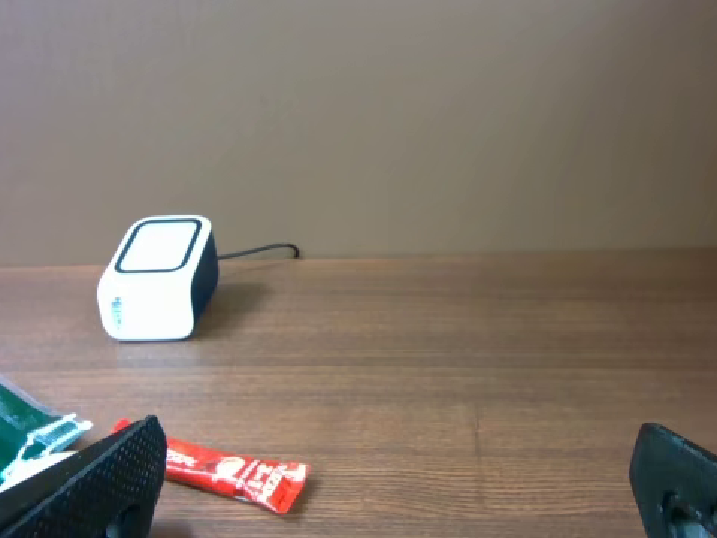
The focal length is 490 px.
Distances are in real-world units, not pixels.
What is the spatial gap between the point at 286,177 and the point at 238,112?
0.297 ft

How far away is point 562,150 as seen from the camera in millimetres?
562

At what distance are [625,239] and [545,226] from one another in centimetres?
10.9

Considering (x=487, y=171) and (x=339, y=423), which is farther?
(x=487, y=171)

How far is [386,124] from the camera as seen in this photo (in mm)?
566

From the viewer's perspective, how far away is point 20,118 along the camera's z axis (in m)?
0.596

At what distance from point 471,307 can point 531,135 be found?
224mm

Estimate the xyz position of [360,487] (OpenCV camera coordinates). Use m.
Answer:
(0.002, 0.139, 0.308)

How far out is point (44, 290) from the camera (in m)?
0.609

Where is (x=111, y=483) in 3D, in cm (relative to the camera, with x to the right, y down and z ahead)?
(-4.0, 3.5, 8.1)

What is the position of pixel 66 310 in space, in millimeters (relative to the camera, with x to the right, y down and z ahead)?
(-319, 45, 557)

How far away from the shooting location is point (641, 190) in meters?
0.575

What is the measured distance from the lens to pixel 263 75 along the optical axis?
0.554 metres

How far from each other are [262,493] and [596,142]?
0.516m

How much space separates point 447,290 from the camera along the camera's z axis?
21.20 inches

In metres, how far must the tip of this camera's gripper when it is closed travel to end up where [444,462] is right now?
0.250

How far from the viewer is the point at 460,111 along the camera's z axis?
553 millimetres

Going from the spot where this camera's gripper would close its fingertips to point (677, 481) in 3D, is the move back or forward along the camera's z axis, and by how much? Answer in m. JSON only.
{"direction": "back", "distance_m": 0.019}

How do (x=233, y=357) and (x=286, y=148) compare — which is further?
(x=286, y=148)

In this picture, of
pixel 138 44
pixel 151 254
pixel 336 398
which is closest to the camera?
pixel 336 398

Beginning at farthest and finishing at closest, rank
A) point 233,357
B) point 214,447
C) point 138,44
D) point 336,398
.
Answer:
point 138,44 → point 233,357 → point 336,398 → point 214,447

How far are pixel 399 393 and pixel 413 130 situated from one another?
1.049 ft

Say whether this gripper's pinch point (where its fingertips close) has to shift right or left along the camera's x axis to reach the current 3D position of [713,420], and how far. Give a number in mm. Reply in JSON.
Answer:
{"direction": "right", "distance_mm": 251}

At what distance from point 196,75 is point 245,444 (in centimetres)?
41.3

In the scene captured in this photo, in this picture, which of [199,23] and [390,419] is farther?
[199,23]

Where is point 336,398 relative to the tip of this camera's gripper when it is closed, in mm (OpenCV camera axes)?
(-24, 68, 294)

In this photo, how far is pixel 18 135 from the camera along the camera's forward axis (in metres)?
0.606
